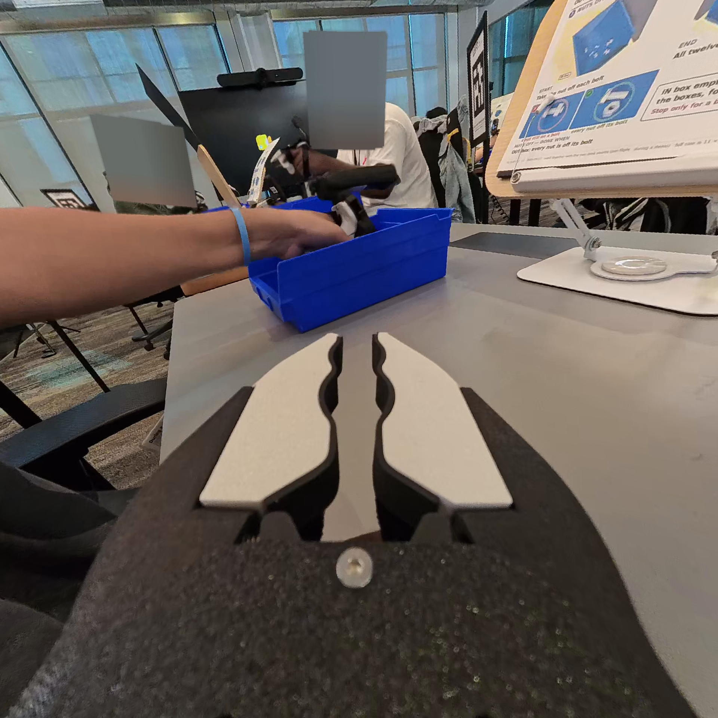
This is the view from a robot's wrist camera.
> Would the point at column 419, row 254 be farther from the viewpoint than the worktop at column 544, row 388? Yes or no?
yes
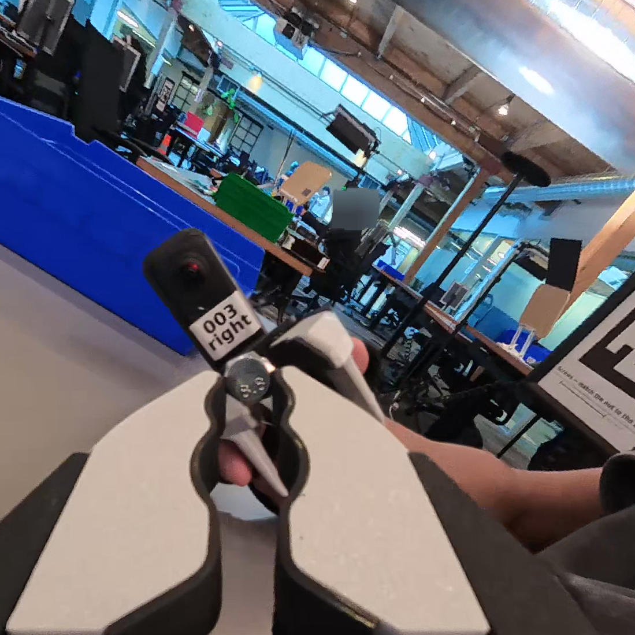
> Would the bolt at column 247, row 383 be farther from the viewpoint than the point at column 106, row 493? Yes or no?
yes
